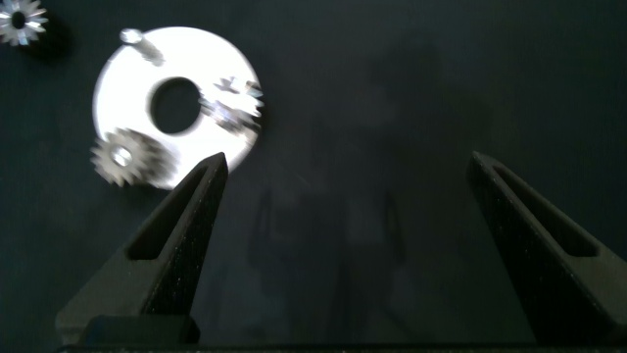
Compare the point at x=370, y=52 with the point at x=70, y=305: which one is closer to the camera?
The point at x=70, y=305.

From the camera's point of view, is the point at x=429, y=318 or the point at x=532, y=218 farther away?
The point at x=429, y=318.

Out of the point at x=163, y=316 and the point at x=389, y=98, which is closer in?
The point at x=163, y=316.

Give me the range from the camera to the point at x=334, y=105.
274 millimetres.

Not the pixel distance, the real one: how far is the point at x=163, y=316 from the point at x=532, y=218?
95 millimetres.

